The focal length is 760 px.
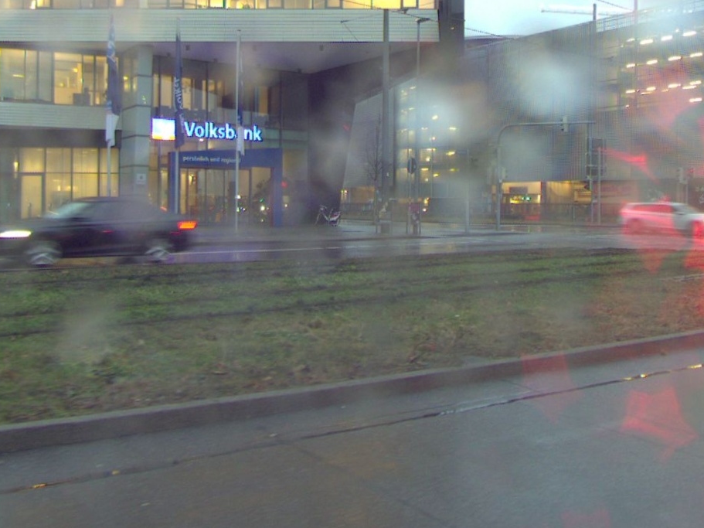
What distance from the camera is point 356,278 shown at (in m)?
12.5

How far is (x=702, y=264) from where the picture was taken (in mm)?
16953

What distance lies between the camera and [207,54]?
125 ft

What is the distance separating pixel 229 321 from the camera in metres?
8.23

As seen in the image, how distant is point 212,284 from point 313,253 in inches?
276

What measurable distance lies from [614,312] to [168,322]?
16.7 ft

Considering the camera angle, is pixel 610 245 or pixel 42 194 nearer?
pixel 610 245

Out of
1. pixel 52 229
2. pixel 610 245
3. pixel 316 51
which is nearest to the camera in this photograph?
pixel 52 229

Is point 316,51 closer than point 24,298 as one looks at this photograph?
No

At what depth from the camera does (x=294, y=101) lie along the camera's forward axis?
44.2m

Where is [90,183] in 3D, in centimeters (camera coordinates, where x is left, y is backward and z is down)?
(1320, -3688, -384)

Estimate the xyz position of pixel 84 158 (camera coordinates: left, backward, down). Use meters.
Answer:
(13.40, -36.63, -5.05)

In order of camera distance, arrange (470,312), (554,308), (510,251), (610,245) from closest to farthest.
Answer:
1. (470,312)
2. (554,308)
3. (510,251)
4. (610,245)

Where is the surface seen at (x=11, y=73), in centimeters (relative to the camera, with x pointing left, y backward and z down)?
(1605, -3378, -860)

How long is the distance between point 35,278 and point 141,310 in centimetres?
391

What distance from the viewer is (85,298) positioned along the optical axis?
9.84 meters

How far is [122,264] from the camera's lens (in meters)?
14.6

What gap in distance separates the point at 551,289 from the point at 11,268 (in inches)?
365

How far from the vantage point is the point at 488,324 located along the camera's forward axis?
27.2 feet

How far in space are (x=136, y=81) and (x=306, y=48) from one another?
858cm

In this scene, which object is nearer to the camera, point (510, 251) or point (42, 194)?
point (510, 251)

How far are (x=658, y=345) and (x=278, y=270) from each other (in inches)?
294

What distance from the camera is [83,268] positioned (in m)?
13.8
